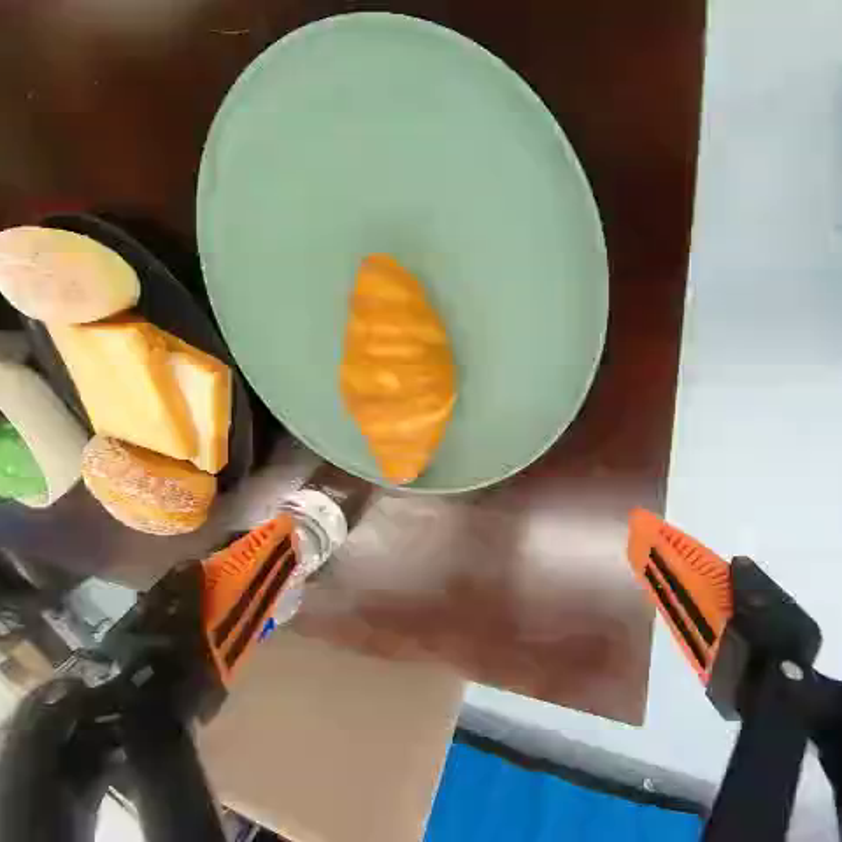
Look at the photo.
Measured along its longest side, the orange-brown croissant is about 13.8 cm.
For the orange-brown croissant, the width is 6.6 cm.
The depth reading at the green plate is 24.5 cm.
